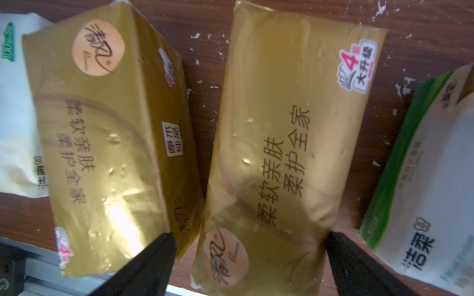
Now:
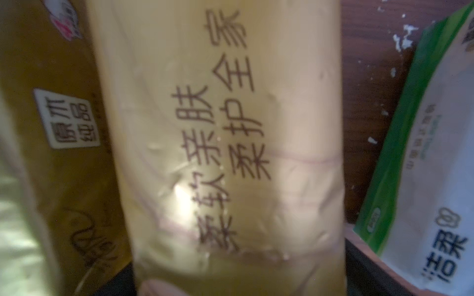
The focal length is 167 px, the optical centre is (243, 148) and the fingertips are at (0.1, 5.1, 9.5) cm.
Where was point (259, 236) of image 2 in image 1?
[286, 224]
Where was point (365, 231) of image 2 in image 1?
[366, 234]
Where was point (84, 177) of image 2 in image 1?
[179, 175]
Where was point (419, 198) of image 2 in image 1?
[404, 210]
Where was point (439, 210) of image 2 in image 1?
[417, 218]
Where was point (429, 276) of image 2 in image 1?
[407, 265]
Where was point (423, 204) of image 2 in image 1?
[407, 214]
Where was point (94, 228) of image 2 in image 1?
[181, 208]
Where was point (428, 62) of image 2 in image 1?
[419, 109]
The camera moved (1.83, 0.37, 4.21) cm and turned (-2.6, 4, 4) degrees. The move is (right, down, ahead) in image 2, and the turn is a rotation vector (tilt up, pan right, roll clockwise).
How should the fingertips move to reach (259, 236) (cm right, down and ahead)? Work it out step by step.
In image 1: (286, 224)
Lens distortion: small, but non-square pixels can throw off triangulation
Depth by eye ≈ 5.6 cm
Right of the camera ≈ 0.5 cm
Down from the camera ≈ 2.8 cm
Offset = (right, down, depth) − fingertips = (0.5, 2.8, 5.6) − (0.1, 5.1, 9.5) = (0.4, -2.3, -3.9) cm
Between the fingers? no
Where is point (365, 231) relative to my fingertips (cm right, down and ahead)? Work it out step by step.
In image 1: (366, 234)
Lens distortion: small, but non-square pixels can throw off triangulation
Depth by eye ≈ 10.8 cm
Right of the camera ≈ 7.9 cm
Down from the camera ≈ 5.1 cm
Offset = (right, down, depth) − fingertips = (7.9, 5.1, 10.8) − (0.1, 5.1, 9.5) = (7.8, 0.0, 1.3) cm
Between the fingers? no
